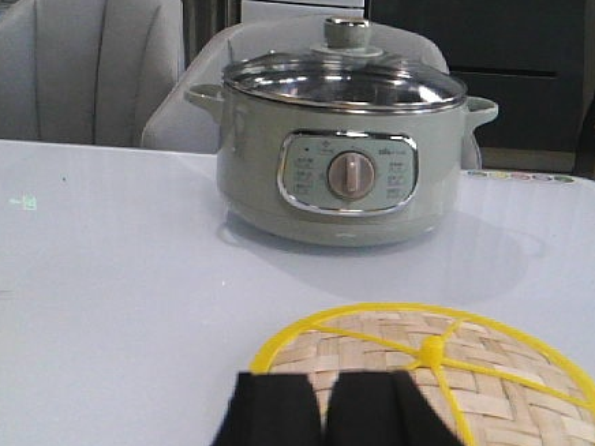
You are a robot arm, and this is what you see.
So how far away from us is pixel (x=313, y=323) in this picture (m)?
=> 0.462
So how far away from us is pixel (x=399, y=221) in this picture (m)?
=> 0.596
So how far away from us is pixel (x=351, y=138) in this picture (m)?
=> 0.557
So how far away from us is pixel (x=385, y=236) in this picture (m)?
=> 0.602
So how far away from us is pixel (x=227, y=112) in this picture (m)?
=> 0.620
So how far away from us is pixel (x=12, y=15) in this picture (m)?
=> 1.462
what depth is pixel (x=78, y=285) at
In m, please.
=> 0.541
What is the distance between pixel (x=399, y=221) and pixel (x=227, y=112), measured point to point (m)?
=> 0.186
